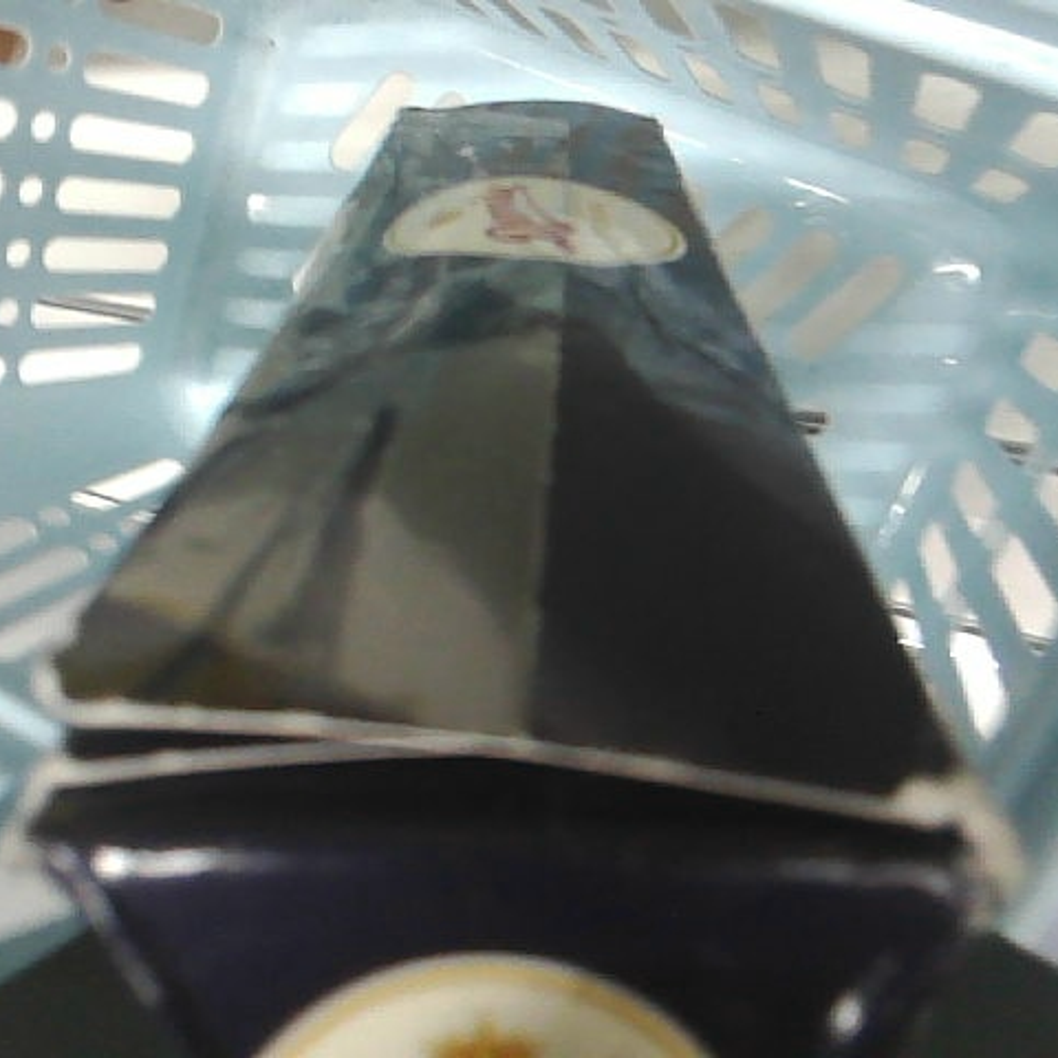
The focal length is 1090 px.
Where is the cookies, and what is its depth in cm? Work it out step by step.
Pixel: (510, 488)
Edges: (53, 879), (829, 493)
Size in the image = √((829 − 53)² + (879 − 493)²) = 867 px
Actual size ≈ 6.0 cm
Distance = focal length × actual size ÷ size in the image = 1090 × 6.0 ÷ 867 = 7.5 cm
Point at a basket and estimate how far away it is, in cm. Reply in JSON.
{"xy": [5, 355], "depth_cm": 28.1}
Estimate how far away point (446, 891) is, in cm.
6.0
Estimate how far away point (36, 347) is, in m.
0.29
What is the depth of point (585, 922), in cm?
6.0
